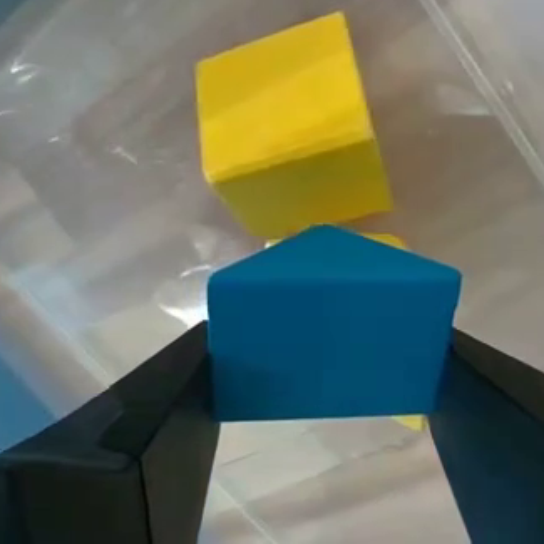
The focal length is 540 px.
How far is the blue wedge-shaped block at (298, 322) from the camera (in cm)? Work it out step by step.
Actual size ≈ 3.7 cm
Edge pixels: (210, 326), (453, 317)
Apparent size = √((453 - 210)² + (326 - 317)²) = 243 px
Distance = focal length × actual size / apparent size = 540 × 3.7 / 243 = 8.2 cm
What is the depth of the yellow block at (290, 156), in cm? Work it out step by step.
Actual size ≈ 3.6 cm
Edge pixels: (260, 39), (308, 224)
Apparent size = √((308 - 260)² + (224 - 39)²) = 191 px
Distance = focal length × actual size / apparent size = 540 × 3.6 / 191 = 10.2 cm
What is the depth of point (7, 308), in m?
0.141
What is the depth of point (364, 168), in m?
0.095
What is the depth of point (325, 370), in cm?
8.6
